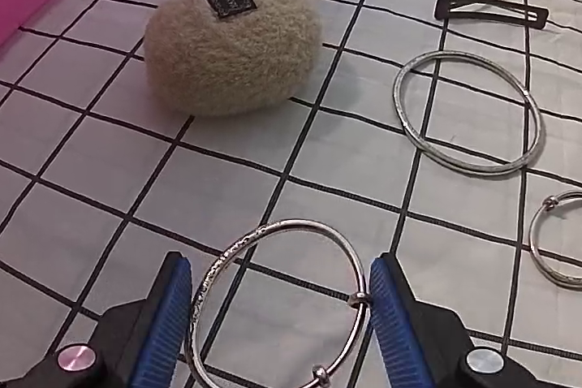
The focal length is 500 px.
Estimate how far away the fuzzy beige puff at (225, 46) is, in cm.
20.1
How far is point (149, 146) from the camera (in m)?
0.198
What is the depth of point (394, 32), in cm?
24.4
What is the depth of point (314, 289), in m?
0.162
